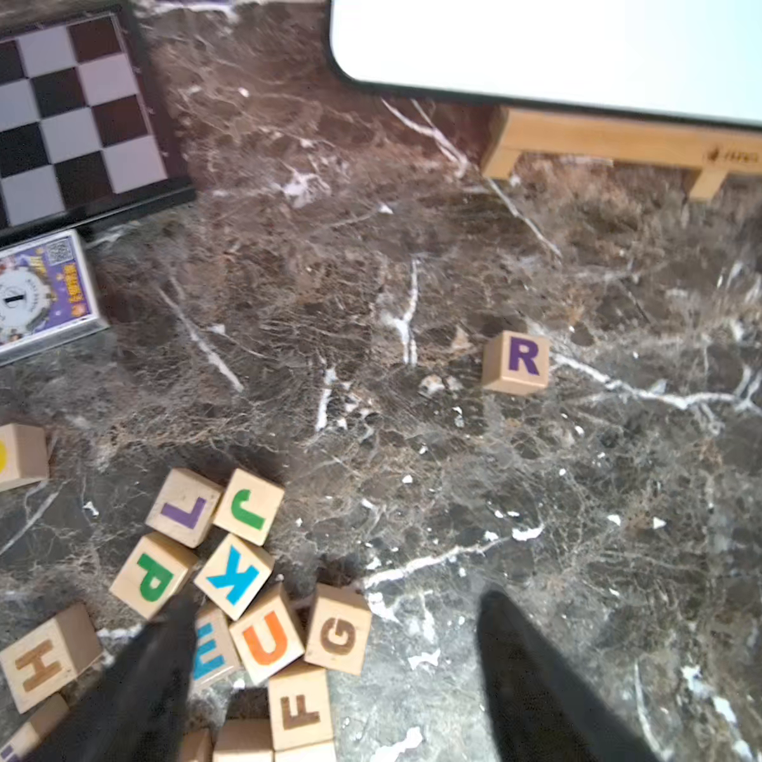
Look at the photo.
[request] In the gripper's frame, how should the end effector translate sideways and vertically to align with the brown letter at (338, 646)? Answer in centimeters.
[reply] In the end effector's frame, pointing the fingers straight at the brown letter at (338, 646) calls for a shift of 0.4 cm to the right and 12.9 cm down.
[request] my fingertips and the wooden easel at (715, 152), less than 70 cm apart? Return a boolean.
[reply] true
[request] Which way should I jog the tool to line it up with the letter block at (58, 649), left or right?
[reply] Left, that's it.
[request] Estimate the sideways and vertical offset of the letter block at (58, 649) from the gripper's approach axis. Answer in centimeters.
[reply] Move the gripper 13.4 cm to the left and 12.3 cm down.
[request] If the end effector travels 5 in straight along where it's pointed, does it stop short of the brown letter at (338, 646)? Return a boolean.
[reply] false
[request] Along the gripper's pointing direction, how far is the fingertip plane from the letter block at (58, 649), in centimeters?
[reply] Around 6.8 cm to go.
